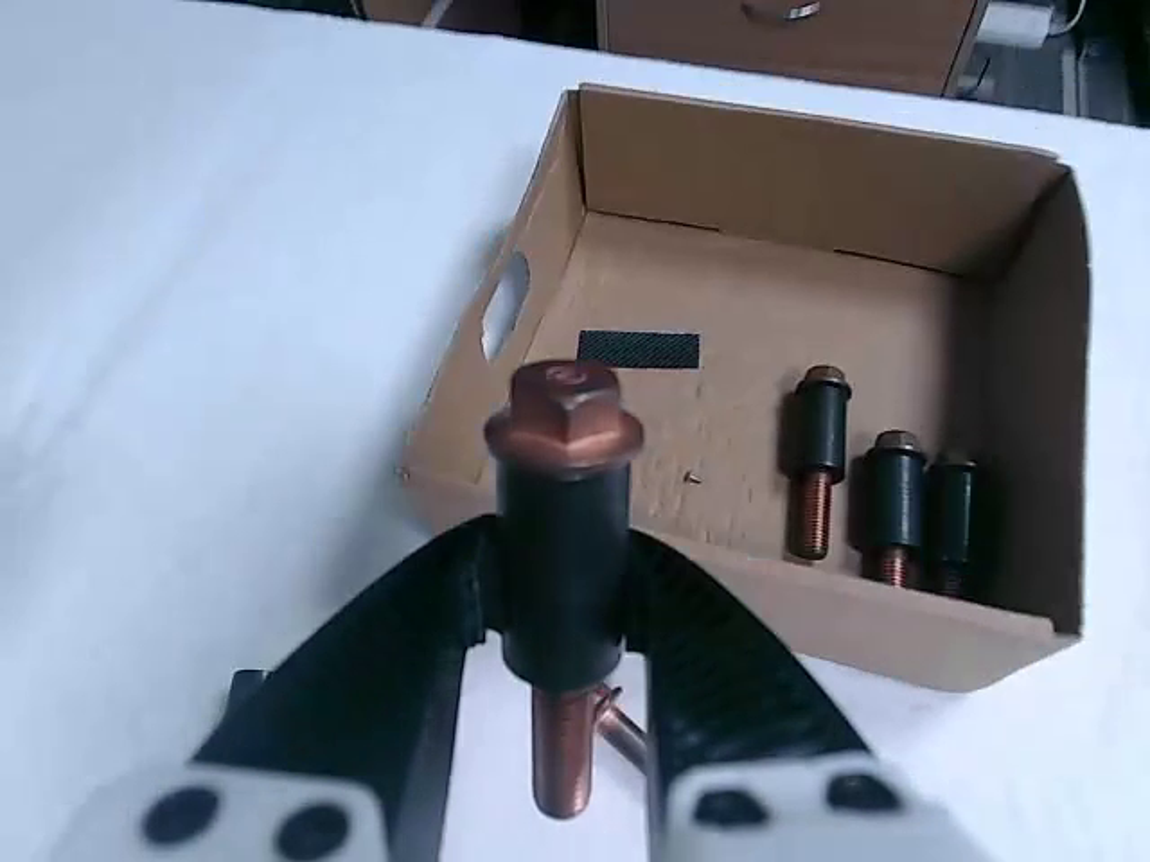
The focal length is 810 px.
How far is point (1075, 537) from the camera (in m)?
0.225
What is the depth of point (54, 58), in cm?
49.0
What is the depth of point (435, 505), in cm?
25.4
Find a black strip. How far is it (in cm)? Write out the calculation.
Pixel: (638, 351)
Endpoints: (577, 350), (699, 350)
Size in the image = 699 - 577 = 122 px
Real size ≈ 5.2 cm
Distance = focal length * real size / size in the image = 810 * 5.2 / 122 = 34.5 cm
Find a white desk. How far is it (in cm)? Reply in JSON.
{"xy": [218, 216], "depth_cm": 40.6}
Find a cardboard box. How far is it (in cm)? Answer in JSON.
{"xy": [791, 162], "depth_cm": 33.3}
